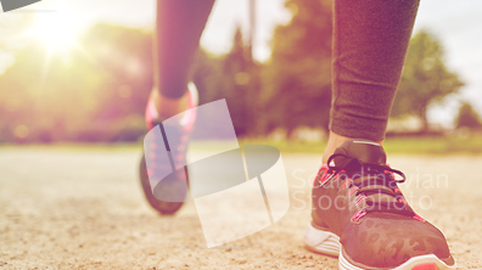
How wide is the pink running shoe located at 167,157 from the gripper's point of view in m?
about 0.079 m
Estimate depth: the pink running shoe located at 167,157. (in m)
about 0.989 m
